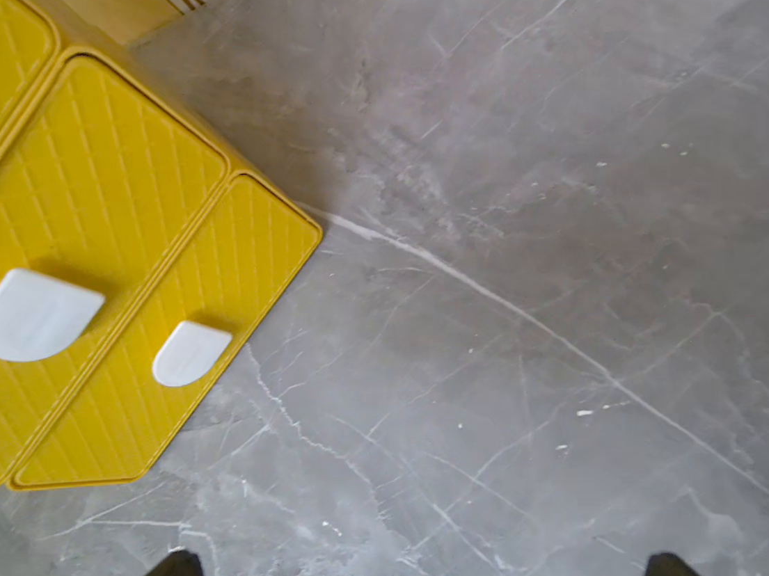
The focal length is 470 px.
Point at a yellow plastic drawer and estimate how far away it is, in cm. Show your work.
Location: (248, 250)
Opposite edges: (72, 484), (283, 201)
Span in the image = √((283 - 72)² + (484 - 201)²) = 353 px
Actual span ≈ 18.3 cm
Distance = focal length · actual span / span in the image = 470 · 18.3 / 353 = 24.4 cm
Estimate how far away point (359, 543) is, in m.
0.231
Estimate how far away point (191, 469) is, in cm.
28.1
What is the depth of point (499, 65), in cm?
26.9
